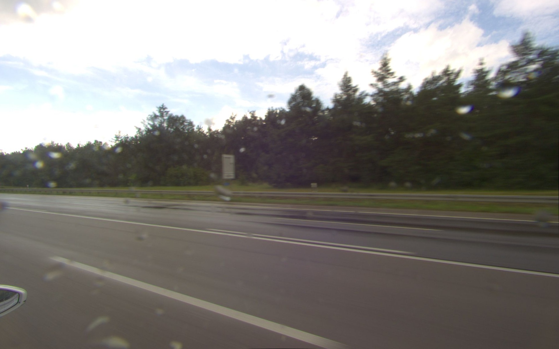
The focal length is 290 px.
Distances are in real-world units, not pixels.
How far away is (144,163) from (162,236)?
42463mm

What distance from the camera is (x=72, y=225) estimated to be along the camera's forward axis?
32.5ft

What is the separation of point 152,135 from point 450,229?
46.3 meters

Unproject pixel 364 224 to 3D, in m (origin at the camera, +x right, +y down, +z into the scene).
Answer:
(2.93, 1.49, 9.84)

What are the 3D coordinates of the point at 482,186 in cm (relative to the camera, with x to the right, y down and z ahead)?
(1738, 57, 2452)

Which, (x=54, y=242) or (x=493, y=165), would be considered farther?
(x=493, y=165)

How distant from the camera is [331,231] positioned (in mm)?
8372

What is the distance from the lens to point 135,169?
45915mm

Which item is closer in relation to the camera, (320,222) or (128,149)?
(320,222)

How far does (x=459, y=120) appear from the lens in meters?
25.3

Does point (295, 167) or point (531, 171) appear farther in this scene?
point (295, 167)

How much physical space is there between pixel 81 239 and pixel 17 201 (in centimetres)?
1162

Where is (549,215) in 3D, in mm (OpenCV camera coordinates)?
(11550, 1452, 12248)

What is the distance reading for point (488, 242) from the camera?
22.7 ft

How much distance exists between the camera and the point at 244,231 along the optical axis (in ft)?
28.0

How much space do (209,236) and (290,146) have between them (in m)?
22.8

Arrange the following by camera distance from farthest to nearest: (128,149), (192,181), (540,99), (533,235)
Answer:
(128,149) → (192,181) → (540,99) → (533,235)

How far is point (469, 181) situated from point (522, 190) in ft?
16.8

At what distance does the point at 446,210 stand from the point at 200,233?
39.9 feet

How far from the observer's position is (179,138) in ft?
161

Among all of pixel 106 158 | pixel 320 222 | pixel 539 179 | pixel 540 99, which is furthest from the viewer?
pixel 106 158

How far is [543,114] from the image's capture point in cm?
1897

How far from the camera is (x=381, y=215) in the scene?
41.4 feet
